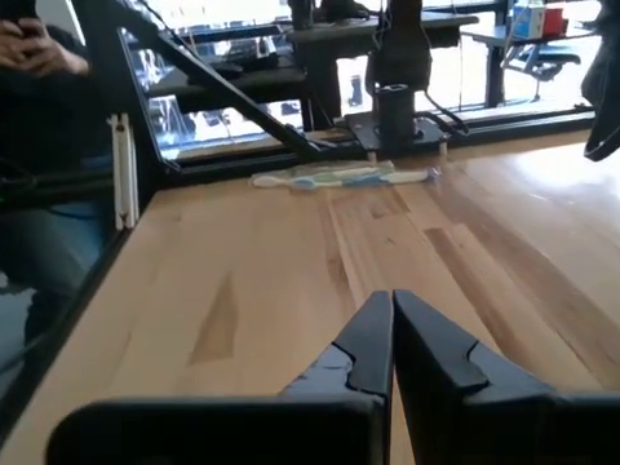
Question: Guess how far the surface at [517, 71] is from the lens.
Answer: 299.5 centimeters

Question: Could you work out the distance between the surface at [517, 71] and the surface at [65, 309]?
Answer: 340.9 centimeters

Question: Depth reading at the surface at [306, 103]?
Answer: 102.5 centimeters

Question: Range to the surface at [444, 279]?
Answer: 34.2 centimeters

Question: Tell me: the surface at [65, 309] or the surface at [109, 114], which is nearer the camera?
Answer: the surface at [65, 309]

